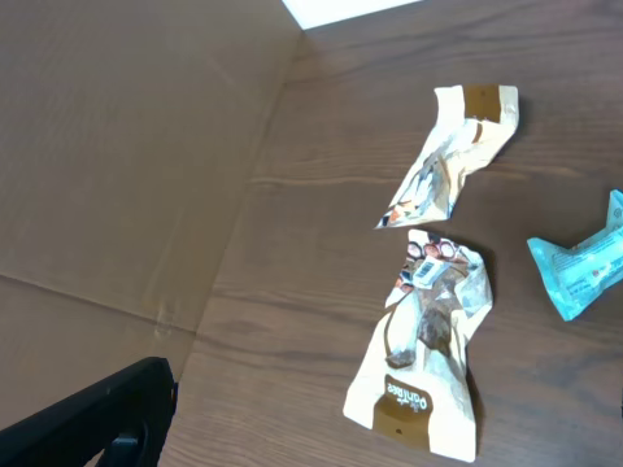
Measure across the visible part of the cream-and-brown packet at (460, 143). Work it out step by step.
True span ≈ 17.7 cm
Endpoints: (427, 221), (485, 86)
Apparent span = √((485 - 427)² + (221 - 86)²) = 147 px
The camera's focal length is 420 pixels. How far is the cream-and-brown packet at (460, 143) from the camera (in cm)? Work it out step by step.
Depth = focal length × true span / apparent span = 420 × 17.7 / 147 = 50.6 cm
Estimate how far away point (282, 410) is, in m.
0.513
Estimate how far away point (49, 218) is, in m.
0.458
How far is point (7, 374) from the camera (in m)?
0.429
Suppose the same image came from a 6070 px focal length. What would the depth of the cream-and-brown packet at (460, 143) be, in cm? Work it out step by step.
Depth = focal length × true span / apparent span = 6070 × 17.7 / 147 = 730.9 cm
